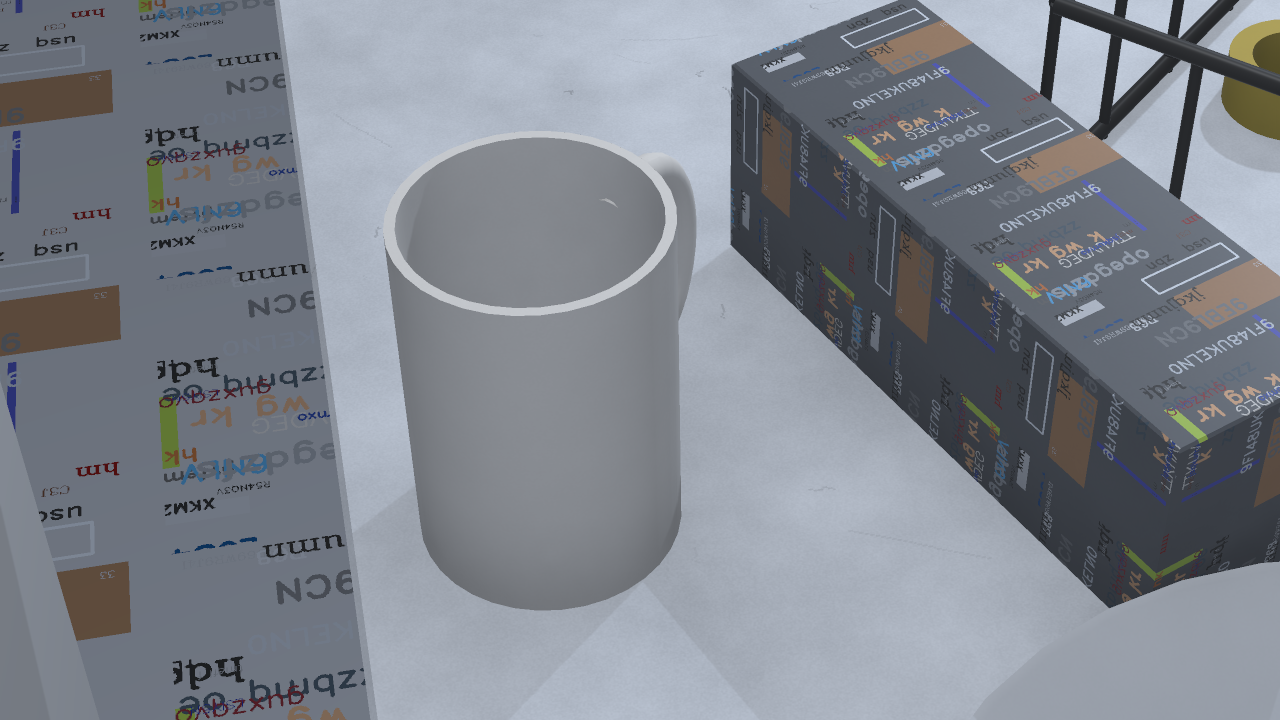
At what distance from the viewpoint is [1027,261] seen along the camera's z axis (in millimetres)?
621

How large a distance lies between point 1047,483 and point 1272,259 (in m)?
0.157

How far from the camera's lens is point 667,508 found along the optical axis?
0.631 metres

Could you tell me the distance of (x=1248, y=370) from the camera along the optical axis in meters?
0.586

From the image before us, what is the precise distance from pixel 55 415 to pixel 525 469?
4.150 feet

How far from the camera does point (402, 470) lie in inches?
26.38

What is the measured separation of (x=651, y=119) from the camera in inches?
31.39

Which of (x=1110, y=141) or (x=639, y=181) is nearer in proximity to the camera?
(x=639, y=181)

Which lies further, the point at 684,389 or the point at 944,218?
the point at 684,389

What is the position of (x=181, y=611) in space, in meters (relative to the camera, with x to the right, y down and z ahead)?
(-0.332, 0.182, 1.623)

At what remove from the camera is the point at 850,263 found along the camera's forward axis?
0.677 meters

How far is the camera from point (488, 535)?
61.1cm

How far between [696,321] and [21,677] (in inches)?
17.32

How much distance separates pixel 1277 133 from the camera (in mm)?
779

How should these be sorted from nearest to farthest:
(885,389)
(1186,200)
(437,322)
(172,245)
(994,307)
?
(437,322) < (994,307) < (885,389) < (1186,200) < (172,245)

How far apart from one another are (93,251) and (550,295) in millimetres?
1360

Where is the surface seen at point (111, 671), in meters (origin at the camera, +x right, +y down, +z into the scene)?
(-0.373, 0.220, 1.583)

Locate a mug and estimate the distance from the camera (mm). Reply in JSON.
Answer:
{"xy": [547, 387], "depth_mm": 570}
